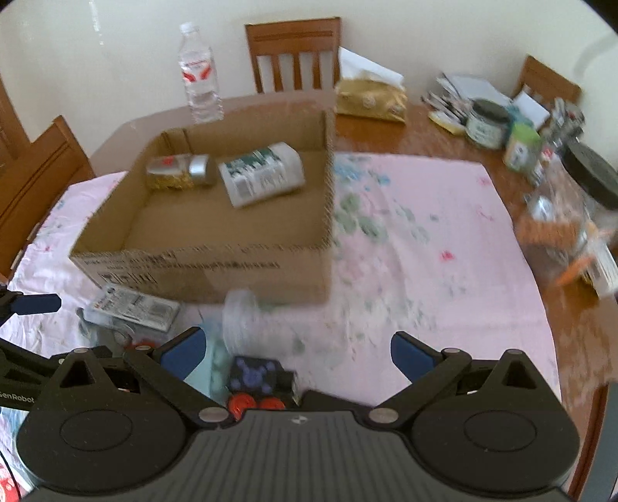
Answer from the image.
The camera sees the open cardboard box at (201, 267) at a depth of 0.213 m.
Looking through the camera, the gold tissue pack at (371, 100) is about 0.437 m away.
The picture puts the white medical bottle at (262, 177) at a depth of 0.289 m.
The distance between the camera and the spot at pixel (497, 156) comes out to 0.387 m.
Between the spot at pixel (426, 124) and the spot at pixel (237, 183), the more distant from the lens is the spot at pixel (426, 124).
